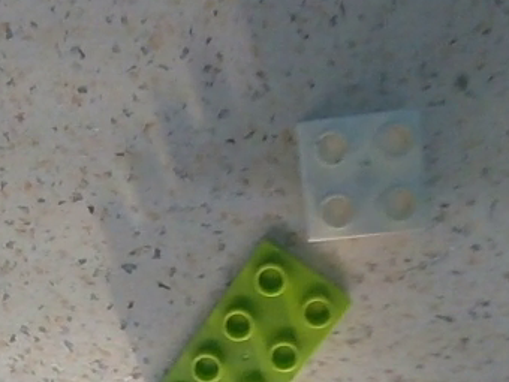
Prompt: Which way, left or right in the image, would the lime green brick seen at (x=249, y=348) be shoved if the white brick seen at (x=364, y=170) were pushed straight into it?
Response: left

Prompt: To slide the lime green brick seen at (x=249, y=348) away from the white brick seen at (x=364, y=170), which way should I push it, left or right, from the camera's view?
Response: left

